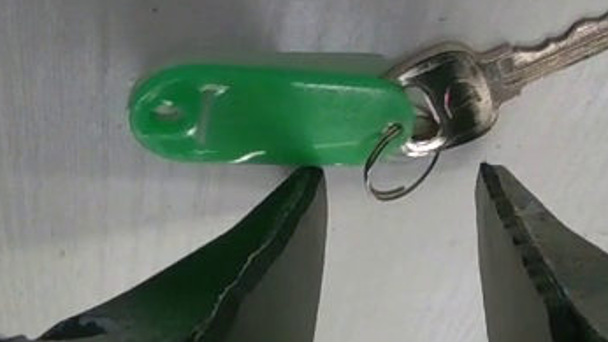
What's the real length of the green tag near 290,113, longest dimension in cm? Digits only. 4.7
